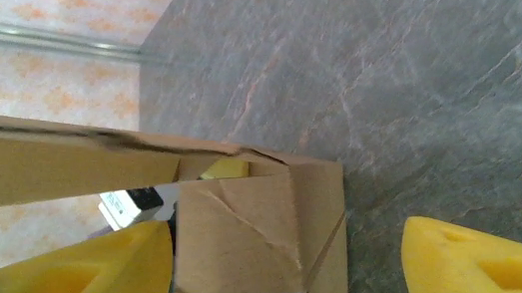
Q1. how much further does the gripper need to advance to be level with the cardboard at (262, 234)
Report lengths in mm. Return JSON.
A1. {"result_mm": 22}

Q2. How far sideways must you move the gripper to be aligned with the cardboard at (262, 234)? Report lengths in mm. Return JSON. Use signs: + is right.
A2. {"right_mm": -7}

